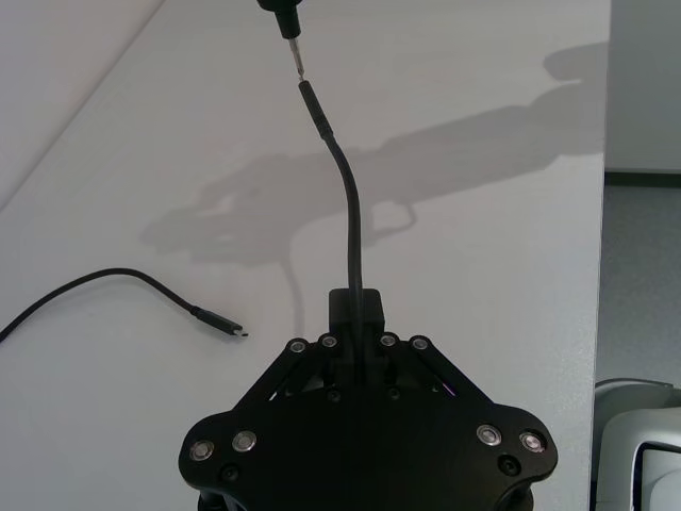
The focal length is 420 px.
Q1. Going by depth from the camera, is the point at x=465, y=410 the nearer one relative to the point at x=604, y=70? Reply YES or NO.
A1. YES.

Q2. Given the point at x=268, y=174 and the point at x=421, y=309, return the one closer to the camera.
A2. The point at x=421, y=309.

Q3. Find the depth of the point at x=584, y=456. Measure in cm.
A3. 20.3 centimetres.

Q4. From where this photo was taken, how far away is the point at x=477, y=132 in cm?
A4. 34.6 centimetres.

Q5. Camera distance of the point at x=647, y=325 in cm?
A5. 103.9 centimetres.

